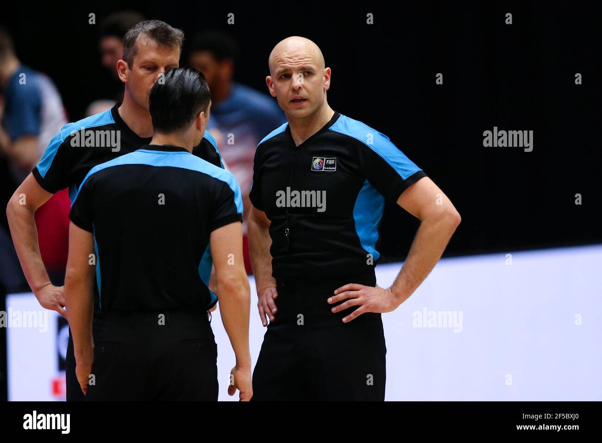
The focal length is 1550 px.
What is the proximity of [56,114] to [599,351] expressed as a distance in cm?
361

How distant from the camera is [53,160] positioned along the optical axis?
6051 mm

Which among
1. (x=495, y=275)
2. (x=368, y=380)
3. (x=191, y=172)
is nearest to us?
(x=191, y=172)

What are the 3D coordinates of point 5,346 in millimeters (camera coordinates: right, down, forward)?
(-1623, 685, 8516)

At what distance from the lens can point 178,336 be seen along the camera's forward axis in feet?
16.3

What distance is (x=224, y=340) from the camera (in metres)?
8.27

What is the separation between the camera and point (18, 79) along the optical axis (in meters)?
9.70

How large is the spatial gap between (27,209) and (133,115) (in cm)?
61

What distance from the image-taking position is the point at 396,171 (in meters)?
5.77

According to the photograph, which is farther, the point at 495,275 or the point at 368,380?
the point at 495,275

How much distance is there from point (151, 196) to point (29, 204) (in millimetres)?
1468

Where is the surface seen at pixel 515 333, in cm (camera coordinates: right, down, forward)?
(122, 63, 877)

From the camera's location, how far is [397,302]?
232 inches

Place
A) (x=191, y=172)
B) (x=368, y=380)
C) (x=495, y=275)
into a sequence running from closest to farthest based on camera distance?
(x=191, y=172), (x=368, y=380), (x=495, y=275)

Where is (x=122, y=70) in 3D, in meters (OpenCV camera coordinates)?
(-0.69, -0.59, 6.01)

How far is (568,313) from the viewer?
880 cm

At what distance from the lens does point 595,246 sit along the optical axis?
8.85 meters

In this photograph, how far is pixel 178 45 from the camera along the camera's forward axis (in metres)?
5.97

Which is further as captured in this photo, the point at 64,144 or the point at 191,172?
the point at 64,144

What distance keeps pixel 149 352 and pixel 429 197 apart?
1.36m

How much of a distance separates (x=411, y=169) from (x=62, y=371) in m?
3.23

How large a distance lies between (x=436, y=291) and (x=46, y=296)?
10.0 ft

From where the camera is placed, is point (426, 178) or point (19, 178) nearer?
point (426, 178)
